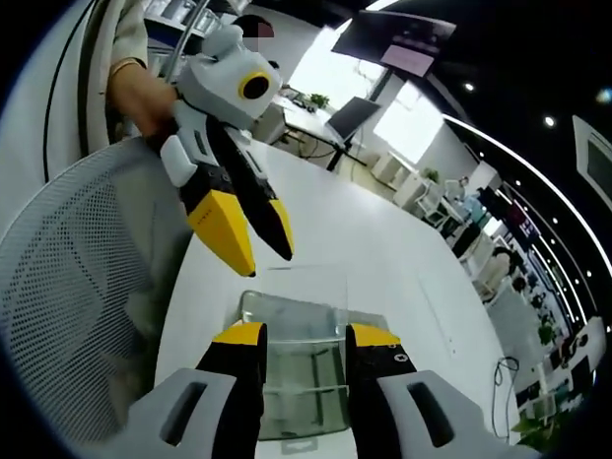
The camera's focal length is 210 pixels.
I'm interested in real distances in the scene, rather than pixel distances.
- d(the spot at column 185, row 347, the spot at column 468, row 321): 79.7 centimeters
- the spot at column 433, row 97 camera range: 375.6 centimeters
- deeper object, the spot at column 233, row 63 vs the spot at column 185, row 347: the spot at column 185, row 347
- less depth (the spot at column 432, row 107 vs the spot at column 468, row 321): the spot at column 468, row 321
